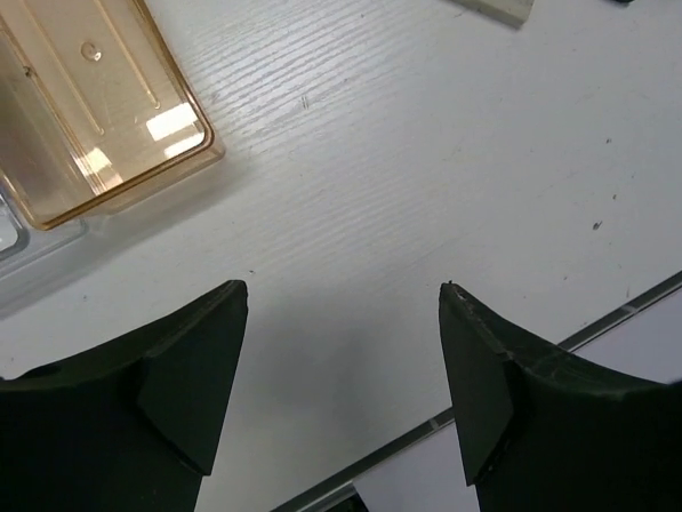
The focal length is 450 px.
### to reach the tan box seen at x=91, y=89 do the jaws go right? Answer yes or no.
No

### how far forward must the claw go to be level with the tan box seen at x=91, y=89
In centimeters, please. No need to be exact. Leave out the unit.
12

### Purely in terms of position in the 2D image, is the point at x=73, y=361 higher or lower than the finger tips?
Lower

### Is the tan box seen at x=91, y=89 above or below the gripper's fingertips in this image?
Above

